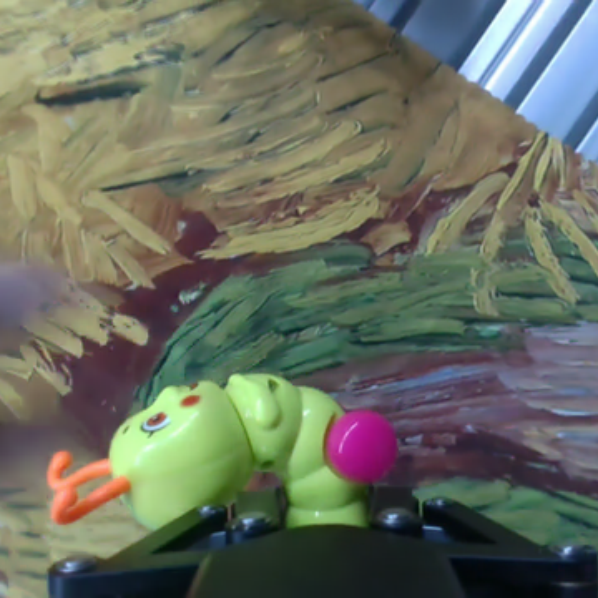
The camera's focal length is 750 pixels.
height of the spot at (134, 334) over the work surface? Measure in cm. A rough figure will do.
0

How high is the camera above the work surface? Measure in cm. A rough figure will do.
40

